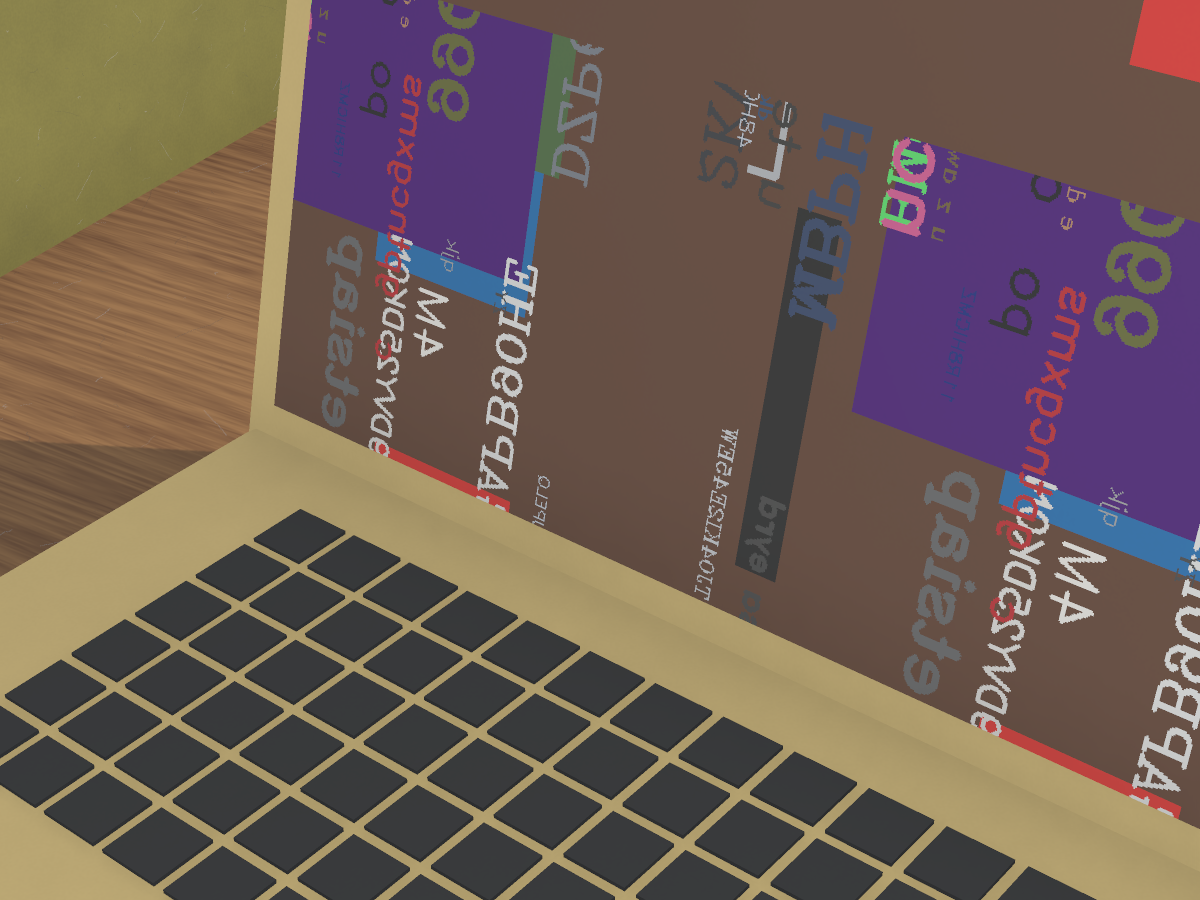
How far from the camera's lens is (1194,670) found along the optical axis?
0.427 meters

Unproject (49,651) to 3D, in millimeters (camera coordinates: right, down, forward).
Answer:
(-128, 47, 508)

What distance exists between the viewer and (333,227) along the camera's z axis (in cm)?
55.2

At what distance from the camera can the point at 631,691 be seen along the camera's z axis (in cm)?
48.8

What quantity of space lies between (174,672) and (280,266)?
0.397 feet

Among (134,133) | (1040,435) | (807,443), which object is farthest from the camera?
(134,133)

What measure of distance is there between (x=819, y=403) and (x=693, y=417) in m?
0.034

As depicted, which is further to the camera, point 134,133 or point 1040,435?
point 134,133

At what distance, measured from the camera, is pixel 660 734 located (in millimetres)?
474

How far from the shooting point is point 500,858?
44.4 centimetres

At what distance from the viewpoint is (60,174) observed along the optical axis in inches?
27.52

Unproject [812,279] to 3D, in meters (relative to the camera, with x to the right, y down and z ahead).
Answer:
(0.045, -0.036, 0.465)

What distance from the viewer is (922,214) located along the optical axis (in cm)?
44.5

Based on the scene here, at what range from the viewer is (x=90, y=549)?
542 mm

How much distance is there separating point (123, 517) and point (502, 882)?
0.168 meters

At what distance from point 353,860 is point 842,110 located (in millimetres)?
183

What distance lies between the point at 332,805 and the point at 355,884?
2.5 centimetres

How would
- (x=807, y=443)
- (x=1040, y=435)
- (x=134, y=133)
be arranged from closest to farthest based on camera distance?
(x=1040, y=435), (x=807, y=443), (x=134, y=133)

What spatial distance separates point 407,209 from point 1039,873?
22.0cm

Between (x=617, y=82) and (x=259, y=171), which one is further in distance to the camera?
(x=259, y=171)

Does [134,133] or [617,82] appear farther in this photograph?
[134,133]

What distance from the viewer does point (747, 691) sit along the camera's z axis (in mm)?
487

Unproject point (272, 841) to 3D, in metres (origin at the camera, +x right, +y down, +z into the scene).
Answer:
(-0.067, 0.080, 0.450)
